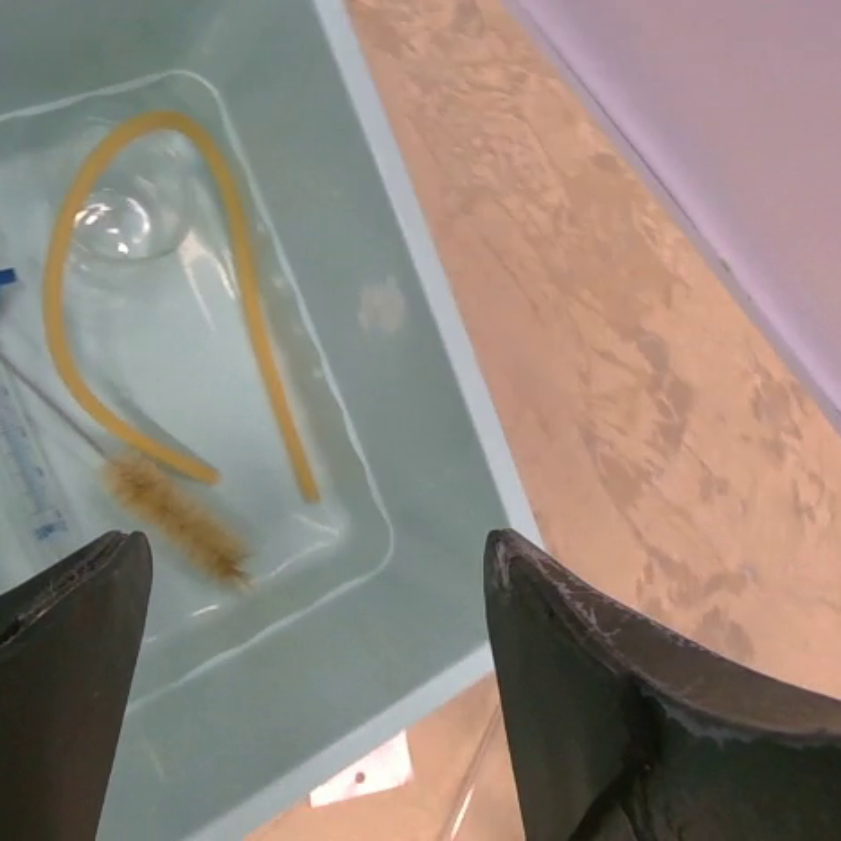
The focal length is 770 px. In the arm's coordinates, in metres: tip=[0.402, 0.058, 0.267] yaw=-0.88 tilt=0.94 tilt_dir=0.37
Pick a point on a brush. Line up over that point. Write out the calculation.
Brush: pixel (150, 495)
Where the gripper would land: (133, 487)
Gap right in the picture ≈ 0.009 m
Gap up in the picture ≈ -0.003 m
Picture right, in the arm's axes = (cos(yaw), sin(yaw)) = (cos(-0.88), sin(-0.88)) = (0.637, -0.771)
Picture up, in the arm's axes = (-sin(yaw), cos(yaw)) = (0.771, 0.637)
Move = gap right × picture right + gap up × picture up = 0.009 × (0.637, -0.771) + (-0.003) × (0.771, 0.637) = (0.003, -0.009) m
Goal = tip + move = (0.402, 0.058) + (0.003, -0.009) = (0.405, 0.049) m
Distance to move = √(0.003² + (-0.009)²) = 0.009 m
Lined up already (within 0.02 m)? 0.009 < 0.02, so yes
